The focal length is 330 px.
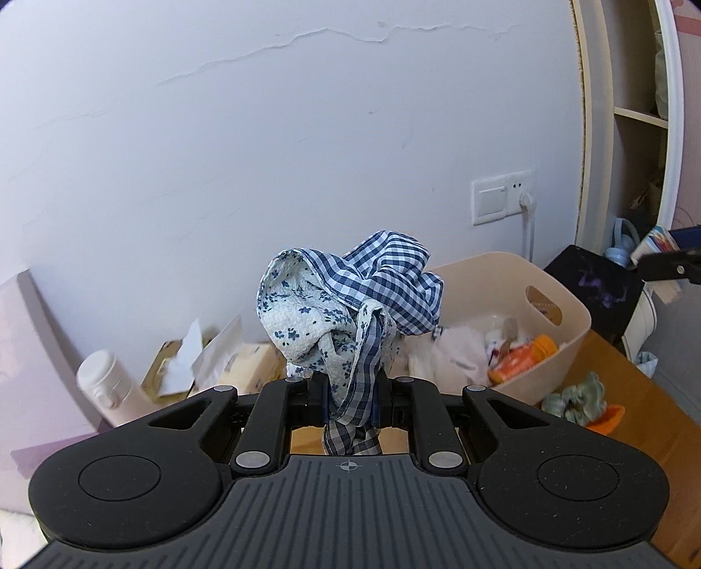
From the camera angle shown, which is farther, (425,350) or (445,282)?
(445,282)

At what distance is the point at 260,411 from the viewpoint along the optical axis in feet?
0.270

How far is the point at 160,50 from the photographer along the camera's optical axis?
289mm

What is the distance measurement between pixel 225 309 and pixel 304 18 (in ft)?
1.505

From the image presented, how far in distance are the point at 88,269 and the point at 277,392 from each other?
48.1 cm

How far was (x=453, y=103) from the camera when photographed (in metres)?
0.464

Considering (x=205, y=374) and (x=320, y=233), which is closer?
(x=205, y=374)

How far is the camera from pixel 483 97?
1.556 ft

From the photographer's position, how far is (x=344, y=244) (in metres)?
0.522

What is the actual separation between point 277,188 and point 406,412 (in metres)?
0.408

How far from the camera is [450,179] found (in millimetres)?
532

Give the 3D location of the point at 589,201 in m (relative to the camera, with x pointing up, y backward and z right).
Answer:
(0.223, -0.677, 0.635)

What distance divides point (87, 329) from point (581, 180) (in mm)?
1122

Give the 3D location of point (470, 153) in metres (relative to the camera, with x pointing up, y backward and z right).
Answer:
(0.235, -0.520, 0.214)

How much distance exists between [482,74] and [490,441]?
0.594m

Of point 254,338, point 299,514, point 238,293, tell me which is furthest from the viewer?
point 254,338

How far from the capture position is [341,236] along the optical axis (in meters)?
0.515

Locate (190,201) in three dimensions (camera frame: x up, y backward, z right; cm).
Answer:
(11.7, -40.8, -22.2)

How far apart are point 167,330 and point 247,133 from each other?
33.7 centimetres

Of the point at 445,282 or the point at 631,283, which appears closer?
the point at 445,282

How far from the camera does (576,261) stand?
67.3 cm

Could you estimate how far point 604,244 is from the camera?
757 mm

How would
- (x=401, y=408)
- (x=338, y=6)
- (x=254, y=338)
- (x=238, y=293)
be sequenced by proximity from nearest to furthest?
1. (x=401, y=408)
2. (x=338, y=6)
3. (x=238, y=293)
4. (x=254, y=338)
